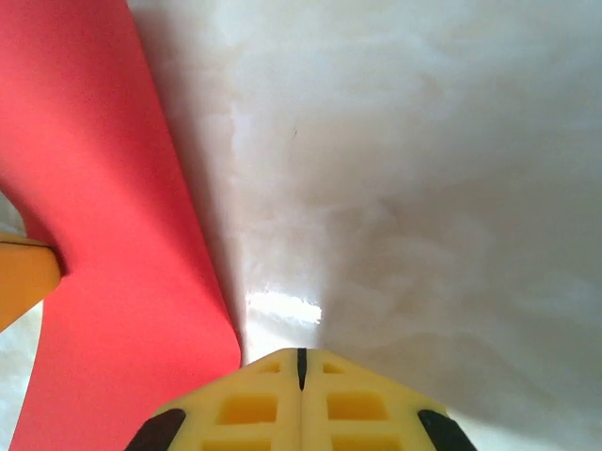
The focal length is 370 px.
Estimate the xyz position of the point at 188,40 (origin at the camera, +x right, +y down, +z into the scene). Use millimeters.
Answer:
(-29, -48, 93)

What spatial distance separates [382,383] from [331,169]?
4.8 cm

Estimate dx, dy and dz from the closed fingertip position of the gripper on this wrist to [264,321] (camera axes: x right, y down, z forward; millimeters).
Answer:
(-11, -8, 15)

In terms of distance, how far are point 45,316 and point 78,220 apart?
6.1 centimetres

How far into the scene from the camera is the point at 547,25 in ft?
0.208

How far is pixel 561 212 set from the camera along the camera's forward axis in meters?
0.070

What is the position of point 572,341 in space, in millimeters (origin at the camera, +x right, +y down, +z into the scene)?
(56, 23, 75)

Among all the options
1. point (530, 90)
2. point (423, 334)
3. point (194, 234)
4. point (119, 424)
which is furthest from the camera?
point (119, 424)

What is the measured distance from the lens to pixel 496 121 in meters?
0.070

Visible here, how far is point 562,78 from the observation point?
6.4 centimetres

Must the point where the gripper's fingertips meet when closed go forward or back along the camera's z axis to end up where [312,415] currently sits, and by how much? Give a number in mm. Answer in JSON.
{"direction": "back", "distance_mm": 32}

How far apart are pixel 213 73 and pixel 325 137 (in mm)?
34

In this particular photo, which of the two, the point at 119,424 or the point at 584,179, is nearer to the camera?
the point at 584,179

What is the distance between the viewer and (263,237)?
100 mm

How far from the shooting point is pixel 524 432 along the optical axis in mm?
85

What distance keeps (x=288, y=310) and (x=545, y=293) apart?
0.061m

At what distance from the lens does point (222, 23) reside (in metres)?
0.088

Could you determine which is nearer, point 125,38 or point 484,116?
point 484,116

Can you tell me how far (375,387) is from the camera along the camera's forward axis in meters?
0.071

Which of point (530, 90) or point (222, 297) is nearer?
point (530, 90)

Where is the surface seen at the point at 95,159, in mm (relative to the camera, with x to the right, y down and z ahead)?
(-63, -22, 112)

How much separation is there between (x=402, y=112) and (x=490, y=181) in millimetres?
23

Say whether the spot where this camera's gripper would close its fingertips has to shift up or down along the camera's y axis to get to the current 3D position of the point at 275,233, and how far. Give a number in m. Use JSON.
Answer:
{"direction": "up", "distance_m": 0.034}

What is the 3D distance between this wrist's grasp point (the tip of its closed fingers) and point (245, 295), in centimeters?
2.7

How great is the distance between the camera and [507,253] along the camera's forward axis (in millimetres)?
76

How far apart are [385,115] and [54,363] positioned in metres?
0.178

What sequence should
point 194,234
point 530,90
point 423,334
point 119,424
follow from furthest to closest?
point 119,424 > point 194,234 > point 423,334 > point 530,90
